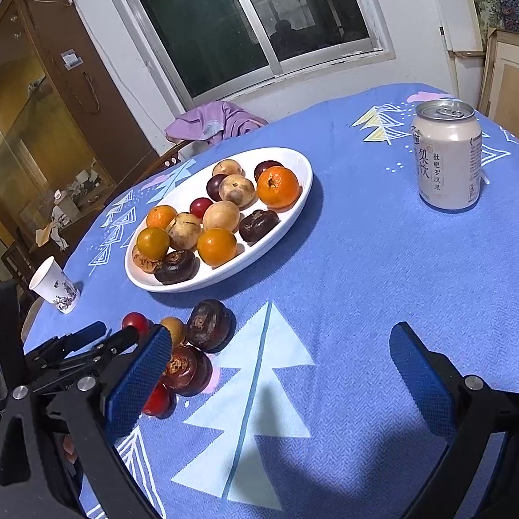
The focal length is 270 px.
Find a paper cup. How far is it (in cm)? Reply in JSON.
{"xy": [49, 282], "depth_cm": 31.9}
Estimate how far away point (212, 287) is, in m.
0.265
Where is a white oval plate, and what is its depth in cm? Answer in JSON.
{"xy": [296, 161], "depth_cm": 32.5}
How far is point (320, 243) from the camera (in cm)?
25.5
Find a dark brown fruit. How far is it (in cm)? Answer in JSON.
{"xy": [259, 223], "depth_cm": 25.6}
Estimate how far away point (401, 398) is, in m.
0.135
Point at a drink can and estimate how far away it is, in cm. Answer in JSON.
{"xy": [446, 129], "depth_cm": 16.8}
